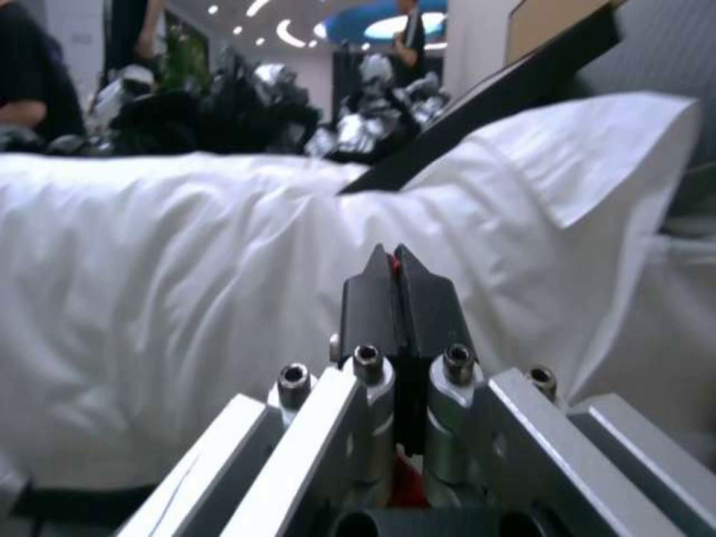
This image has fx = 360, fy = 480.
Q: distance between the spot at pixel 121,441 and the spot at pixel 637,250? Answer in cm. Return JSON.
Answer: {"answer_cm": 46.8}
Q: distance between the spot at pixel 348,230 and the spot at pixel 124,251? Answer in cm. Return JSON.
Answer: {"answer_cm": 19.5}
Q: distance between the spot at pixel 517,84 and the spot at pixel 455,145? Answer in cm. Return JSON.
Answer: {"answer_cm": 7.8}
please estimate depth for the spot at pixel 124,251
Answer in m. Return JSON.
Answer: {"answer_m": 0.305}
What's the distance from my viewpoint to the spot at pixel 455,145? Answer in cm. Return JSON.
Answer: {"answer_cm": 40.7}
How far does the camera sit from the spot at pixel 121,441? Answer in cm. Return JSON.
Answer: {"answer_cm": 33.0}
